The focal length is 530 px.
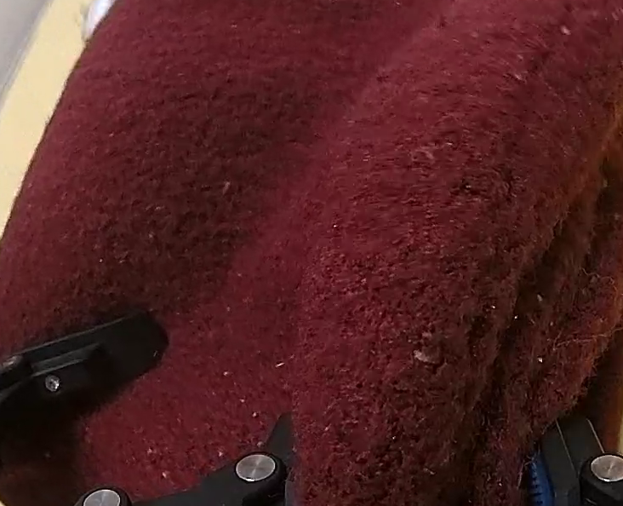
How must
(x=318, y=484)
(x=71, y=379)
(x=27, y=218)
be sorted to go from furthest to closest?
(x=27, y=218)
(x=71, y=379)
(x=318, y=484)

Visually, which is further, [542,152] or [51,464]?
[51,464]

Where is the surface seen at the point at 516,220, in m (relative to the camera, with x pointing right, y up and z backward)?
(0.034, 0.005, -0.083)

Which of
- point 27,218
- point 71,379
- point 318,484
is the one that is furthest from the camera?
point 27,218

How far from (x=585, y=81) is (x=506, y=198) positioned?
1.25 inches

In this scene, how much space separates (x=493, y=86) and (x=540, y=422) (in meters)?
0.062

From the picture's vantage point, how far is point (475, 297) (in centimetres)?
8.0

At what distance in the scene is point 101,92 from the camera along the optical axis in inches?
7.35

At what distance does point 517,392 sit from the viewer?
83 mm

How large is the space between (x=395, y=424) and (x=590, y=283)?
0.049m

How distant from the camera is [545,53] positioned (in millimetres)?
90

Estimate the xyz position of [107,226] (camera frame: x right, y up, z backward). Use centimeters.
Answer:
(-6.9, 0.8, -16.7)

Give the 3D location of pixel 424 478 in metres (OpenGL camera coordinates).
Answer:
(0.016, -0.035, -0.074)

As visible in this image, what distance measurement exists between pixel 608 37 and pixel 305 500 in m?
0.105

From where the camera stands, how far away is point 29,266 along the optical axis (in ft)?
0.569

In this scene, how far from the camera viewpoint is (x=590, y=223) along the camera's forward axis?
0.093m

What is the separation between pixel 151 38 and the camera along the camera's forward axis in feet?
0.637

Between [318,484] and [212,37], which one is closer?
[318,484]

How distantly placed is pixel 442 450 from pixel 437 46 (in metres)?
0.080

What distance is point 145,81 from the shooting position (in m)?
0.183

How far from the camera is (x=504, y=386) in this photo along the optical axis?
83 millimetres

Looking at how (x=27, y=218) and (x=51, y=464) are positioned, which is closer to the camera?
(x=51, y=464)

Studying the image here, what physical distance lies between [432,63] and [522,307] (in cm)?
5.2
